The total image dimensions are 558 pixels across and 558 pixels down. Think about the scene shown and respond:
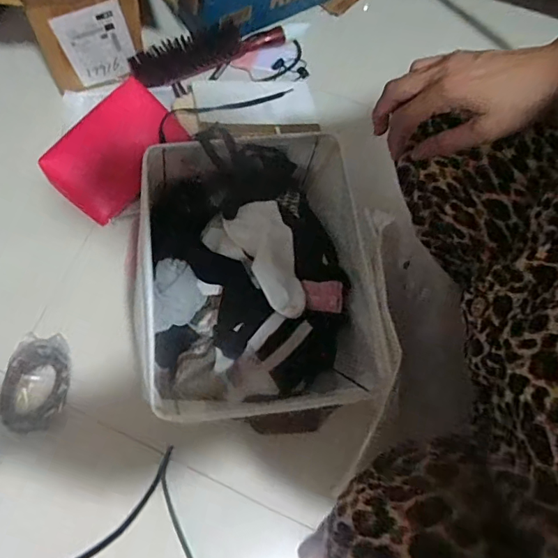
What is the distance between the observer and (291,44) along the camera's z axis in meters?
0.815

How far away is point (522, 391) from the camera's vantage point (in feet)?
0.961

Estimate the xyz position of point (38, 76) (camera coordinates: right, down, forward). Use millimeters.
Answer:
(-381, -321, 690)

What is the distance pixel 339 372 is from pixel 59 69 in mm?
593

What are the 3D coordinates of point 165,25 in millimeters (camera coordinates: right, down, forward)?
(-196, -442, 780)

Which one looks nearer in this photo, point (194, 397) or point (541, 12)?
point (194, 397)

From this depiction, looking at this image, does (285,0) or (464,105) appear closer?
(464,105)

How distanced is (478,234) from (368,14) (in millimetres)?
626

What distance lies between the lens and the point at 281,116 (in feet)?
2.504

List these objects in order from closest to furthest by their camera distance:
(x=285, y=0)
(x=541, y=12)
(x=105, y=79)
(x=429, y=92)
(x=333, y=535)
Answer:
1. (x=333, y=535)
2. (x=429, y=92)
3. (x=105, y=79)
4. (x=285, y=0)
5. (x=541, y=12)

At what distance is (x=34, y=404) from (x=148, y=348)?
0.198 metres

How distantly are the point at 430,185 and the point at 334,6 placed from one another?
1.941 feet

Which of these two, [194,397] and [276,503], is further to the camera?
[276,503]

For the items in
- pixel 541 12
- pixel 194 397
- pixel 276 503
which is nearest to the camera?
pixel 194 397

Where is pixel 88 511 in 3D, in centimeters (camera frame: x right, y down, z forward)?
(-22.2, 26.1, 57.2)

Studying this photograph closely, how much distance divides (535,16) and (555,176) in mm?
657

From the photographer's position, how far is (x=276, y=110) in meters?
0.765

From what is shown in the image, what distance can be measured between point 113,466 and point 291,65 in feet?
2.165

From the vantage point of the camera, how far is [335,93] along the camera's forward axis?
82.5 cm

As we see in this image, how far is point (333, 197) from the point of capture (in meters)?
0.662

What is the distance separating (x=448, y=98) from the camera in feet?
1.255

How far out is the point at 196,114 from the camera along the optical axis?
70.7cm

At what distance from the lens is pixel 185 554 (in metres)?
0.588
